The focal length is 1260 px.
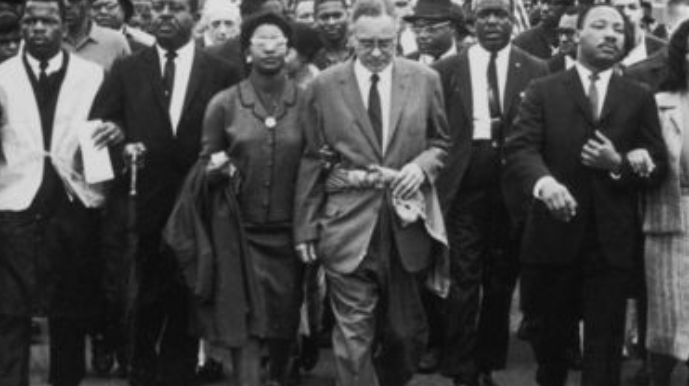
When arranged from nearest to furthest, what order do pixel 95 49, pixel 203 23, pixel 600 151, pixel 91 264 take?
pixel 600 151, pixel 91 264, pixel 95 49, pixel 203 23

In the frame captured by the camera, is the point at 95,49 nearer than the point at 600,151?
No

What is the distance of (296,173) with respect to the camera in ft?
20.8

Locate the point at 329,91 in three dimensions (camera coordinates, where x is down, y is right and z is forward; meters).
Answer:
(-0.49, -0.07, 6.18)

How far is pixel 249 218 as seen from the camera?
6319mm

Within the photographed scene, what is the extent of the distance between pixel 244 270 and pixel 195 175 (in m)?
0.52

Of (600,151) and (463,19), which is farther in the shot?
(463,19)

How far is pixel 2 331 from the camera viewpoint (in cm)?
655

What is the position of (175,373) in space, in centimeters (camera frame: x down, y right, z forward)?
(93, -86, 661)

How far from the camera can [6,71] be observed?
6.88 m

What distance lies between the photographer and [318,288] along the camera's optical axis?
684 cm

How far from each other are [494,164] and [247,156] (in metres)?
1.71

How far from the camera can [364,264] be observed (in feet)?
19.7

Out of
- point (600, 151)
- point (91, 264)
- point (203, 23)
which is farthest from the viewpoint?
point (203, 23)

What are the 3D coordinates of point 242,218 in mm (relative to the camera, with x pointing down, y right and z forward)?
(123, -502, 6315)

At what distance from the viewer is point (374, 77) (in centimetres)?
618

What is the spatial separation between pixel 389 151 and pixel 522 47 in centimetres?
398

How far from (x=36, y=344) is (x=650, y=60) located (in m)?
4.60

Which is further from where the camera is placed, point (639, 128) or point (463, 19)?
point (463, 19)

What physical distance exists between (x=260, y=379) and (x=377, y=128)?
1.40 metres

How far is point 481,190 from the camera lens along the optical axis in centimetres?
730

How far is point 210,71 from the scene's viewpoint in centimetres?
675

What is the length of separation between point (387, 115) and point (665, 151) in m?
1.35
